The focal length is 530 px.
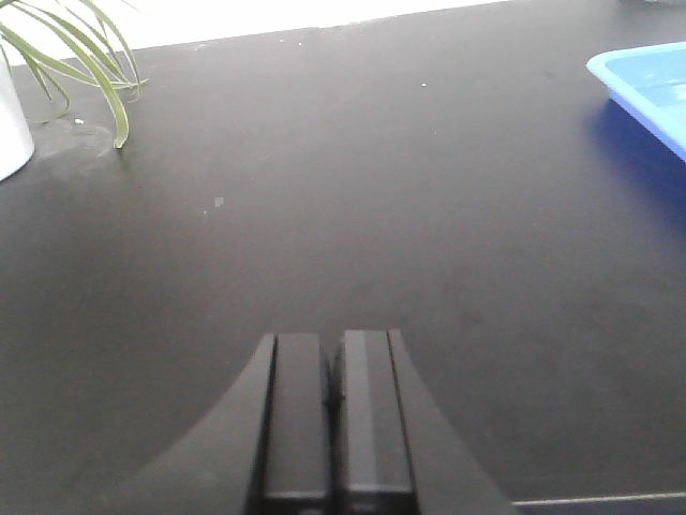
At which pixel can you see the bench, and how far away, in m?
[375, 193], 0.408 m

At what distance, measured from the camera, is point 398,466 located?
77 mm

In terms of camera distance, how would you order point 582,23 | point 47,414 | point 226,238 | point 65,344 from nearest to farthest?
point 47,414
point 65,344
point 226,238
point 582,23

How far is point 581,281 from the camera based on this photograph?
0.992ft

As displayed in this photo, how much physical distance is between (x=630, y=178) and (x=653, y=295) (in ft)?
0.398

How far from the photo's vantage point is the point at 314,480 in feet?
0.257

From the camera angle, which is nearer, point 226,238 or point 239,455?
point 239,455

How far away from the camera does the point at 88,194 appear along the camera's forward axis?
473 millimetres

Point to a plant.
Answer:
[85,64]

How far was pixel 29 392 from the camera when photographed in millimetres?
293

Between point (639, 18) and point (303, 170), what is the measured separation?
49.1cm

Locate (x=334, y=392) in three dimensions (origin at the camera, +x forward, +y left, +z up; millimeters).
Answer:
(97, -1, -29)

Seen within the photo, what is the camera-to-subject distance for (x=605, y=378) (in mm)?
250

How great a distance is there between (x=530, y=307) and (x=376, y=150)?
21.8 centimetres

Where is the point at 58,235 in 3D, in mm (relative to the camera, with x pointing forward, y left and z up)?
(422, 217, 0)

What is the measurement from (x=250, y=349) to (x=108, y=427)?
0.079 m

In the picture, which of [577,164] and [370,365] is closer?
[370,365]

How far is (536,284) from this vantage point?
0.305 m

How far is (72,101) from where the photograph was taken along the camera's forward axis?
675mm
